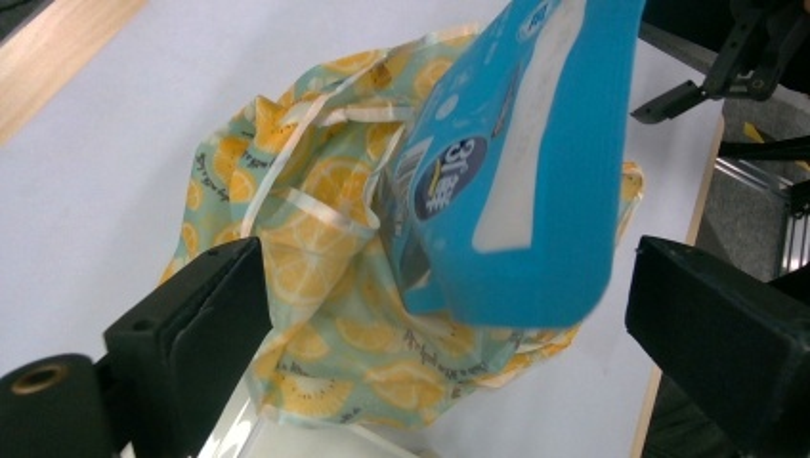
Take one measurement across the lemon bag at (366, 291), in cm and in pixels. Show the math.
True size ≈ 23.3 cm
Opposite edges: (296, 80), (412, 426)
Apparent size = √((412 - 296)² + (426 - 80)²) = 365 px
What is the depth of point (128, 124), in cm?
30.9
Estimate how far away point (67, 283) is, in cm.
27.1
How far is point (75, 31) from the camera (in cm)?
33.0
